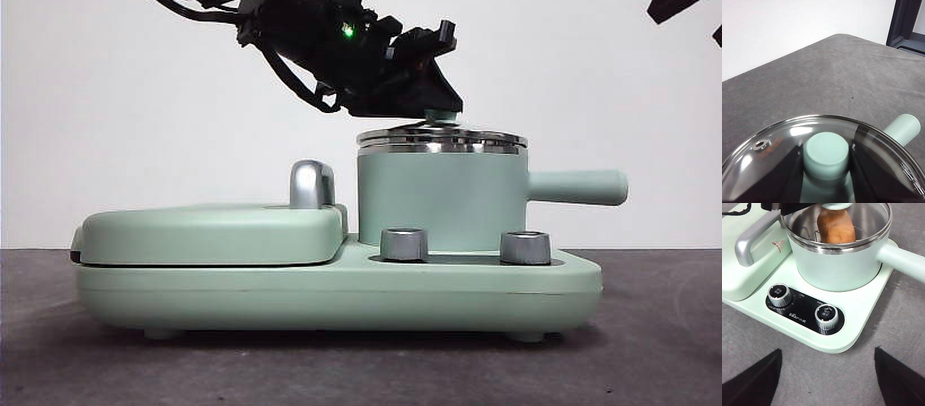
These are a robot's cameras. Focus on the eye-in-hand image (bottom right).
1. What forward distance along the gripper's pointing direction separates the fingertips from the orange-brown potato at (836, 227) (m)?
Around 0.205 m to go.
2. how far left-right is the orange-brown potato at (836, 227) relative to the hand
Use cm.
About 1.2 cm to the right, I think.
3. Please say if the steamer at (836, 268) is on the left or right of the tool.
Right, I think.
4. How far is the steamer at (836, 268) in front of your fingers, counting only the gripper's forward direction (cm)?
The steamer at (836, 268) is 17.5 cm ahead.
